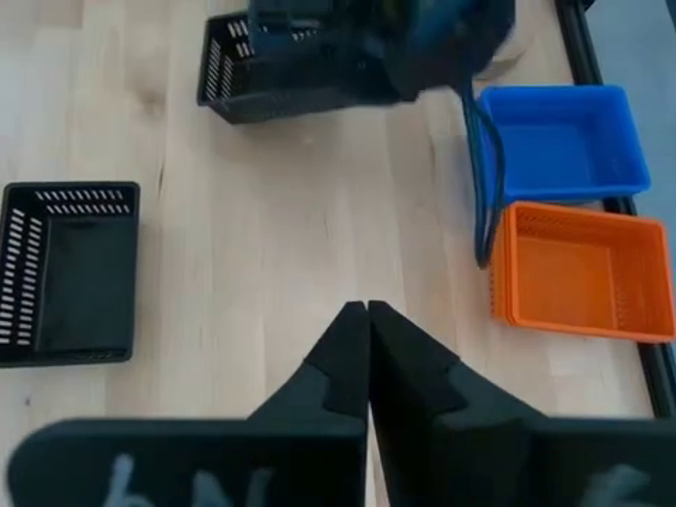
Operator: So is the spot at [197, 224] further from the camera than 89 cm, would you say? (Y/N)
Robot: N
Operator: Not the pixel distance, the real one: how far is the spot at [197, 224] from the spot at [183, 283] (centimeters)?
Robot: 6.1
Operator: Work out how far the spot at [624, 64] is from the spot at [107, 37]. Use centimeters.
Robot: 180.7
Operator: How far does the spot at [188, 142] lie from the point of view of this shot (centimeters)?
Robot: 46.9
